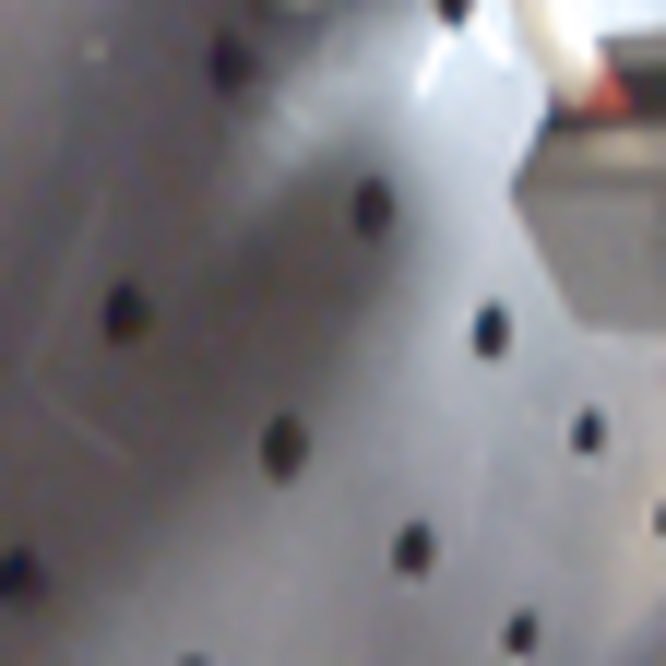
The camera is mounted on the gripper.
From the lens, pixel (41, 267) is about 12.6cm away.
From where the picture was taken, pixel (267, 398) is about 14.5cm away.
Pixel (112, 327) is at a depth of 13.9cm.
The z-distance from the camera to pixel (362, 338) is 15.3cm.
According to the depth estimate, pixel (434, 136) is 15.7cm from the camera.
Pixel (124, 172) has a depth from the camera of 13.1cm.
